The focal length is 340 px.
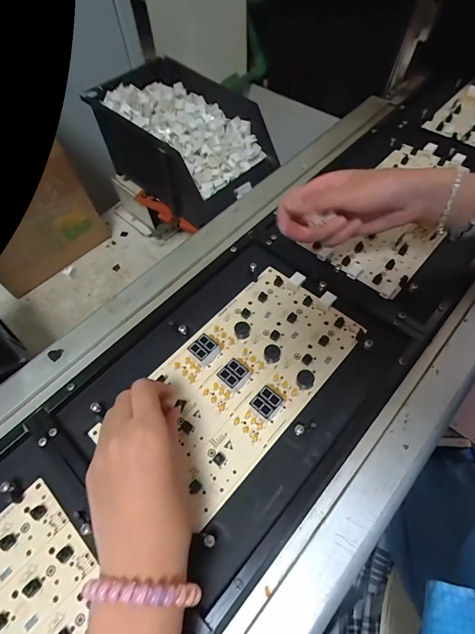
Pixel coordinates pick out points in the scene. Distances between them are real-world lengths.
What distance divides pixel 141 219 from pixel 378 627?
0.64 m

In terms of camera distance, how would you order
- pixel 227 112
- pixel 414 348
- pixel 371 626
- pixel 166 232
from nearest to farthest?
1. pixel 414 348
2. pixel 371 626
3. pixel 227 112
4. pixel 166 232

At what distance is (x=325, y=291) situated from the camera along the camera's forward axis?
1.217 feet

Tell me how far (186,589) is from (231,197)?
0.42 m

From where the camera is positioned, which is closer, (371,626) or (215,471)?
(215,471)

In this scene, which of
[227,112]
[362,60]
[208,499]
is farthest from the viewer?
[362,60]

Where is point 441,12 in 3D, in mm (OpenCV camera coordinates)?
(293, -435, 484)

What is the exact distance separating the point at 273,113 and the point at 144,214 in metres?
0.44

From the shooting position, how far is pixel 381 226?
1.081 feet

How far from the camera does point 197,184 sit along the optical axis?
0.46 metres

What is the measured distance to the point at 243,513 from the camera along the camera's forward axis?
10.67 inches

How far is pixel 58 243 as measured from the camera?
1.722 ft

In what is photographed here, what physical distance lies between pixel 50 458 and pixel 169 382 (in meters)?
0.12

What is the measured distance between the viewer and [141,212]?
61.0 centimetres

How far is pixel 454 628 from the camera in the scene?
209 mm

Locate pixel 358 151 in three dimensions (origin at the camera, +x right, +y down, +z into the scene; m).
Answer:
(0.177, -0.241, 0.492)

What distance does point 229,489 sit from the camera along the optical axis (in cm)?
28.1

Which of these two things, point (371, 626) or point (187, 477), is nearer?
point (187, 477)

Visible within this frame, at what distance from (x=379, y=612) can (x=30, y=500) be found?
1.217ft

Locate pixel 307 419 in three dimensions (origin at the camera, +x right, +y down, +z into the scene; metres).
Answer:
(0.063, 0.093, 0.306)

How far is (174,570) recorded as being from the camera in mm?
196

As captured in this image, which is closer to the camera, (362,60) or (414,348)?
(414,348)

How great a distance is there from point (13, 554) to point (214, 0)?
0.92 meters
